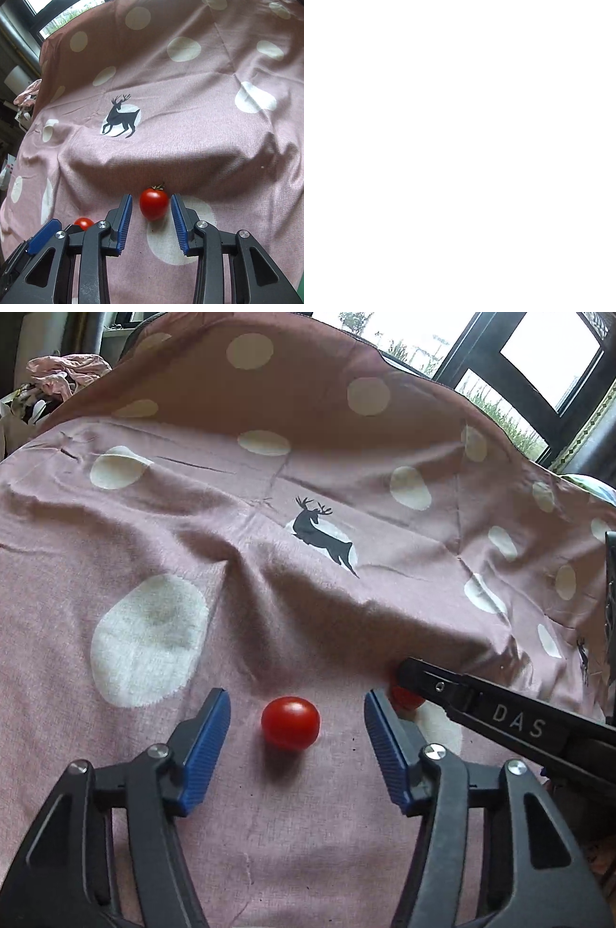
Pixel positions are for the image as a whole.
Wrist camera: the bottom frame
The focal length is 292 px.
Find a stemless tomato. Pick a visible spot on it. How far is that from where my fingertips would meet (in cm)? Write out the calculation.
Where the fingertips would meet: pixel (301, 698), depth ≈ 13.1 cm
Stemless tomato: pixel (291, 723), depth ≈ 12.6 cm
Forward = object depth - fingertip depth = 12.6 - 13.1 = -0.5 cm
Right of the fingertips ≈ -0.5 cm
Down from the fingertips ≈ 1.1 cm
Total distance = sqrt(forward^2 + right^2 + down^2) = sqrt((-0.5)^2 + (-0.5)^2 + 1.1^2) = 1.3 cm
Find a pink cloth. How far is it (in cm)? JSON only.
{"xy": [253, 606], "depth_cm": 14.8}
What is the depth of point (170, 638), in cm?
11.9
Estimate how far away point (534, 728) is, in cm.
6.2
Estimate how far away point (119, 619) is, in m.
0.125
